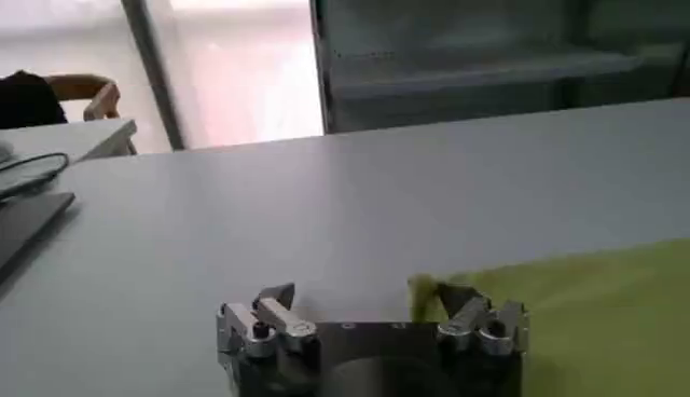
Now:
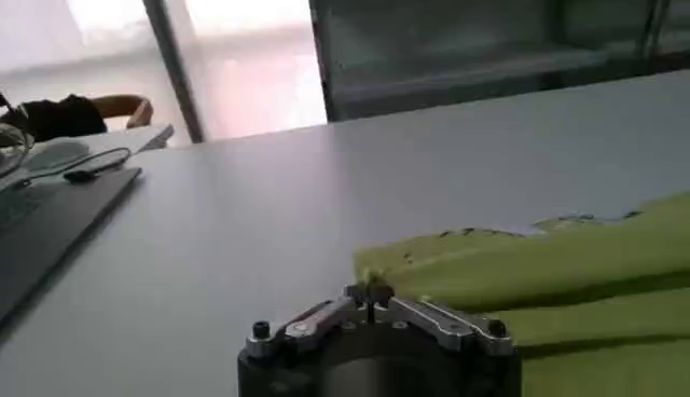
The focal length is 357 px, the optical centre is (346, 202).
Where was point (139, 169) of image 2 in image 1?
[71, 196]
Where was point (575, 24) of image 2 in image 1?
[597, 25]
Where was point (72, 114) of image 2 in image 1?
[20, 95]
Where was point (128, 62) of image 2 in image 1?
[92, 36]
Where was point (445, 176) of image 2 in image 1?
[536, 244]
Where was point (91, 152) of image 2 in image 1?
[17, 155]
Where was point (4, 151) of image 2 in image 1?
out of view
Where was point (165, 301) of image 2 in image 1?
out of view
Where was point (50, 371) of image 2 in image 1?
out of view
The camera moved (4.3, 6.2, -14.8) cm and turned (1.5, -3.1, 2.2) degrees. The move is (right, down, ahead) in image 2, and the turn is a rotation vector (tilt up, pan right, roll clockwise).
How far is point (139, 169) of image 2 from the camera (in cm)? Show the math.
In image 1: (71, 196)
Lens distortion: small
Corrected for the turn = (71, 196) rotated by (-1.5, 3.1, -2.2) degrees = (101, 215)
Parallax in y = 215 − 169 = 46 px
Pixels from centre = 215 − 202 = 13 px
Depth = (focal length × move down − pixels from centre × move ahead) ÷ parallax = (357 × 6.2 − 13 × (-14.8)) ÷ 46 = (2213.4 − (-192.4)) ÷ 46 = 2405.8 ÷ 46 = 52.3 cm
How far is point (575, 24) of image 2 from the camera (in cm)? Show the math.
In image 1: (597, 25)
Lens distortion: small
Corrected for the turn = (597, 25) rotated by (-1.5, 3.1, -2.2) degrees = (616, 20)
Parallax in x = 616 − 575 = 41 px
Pixels from centre = 616 − 346 = 270 px
Depth = (focal length × move right − pixels from centre × move ahead) ÷ parallax = (357 × 4.3 − 270 × (-14.8)) ÷ 41 = (1535.1 − (-3996)) ÷ 41 = 5531.1 ÷ 41 = 134.9 cm
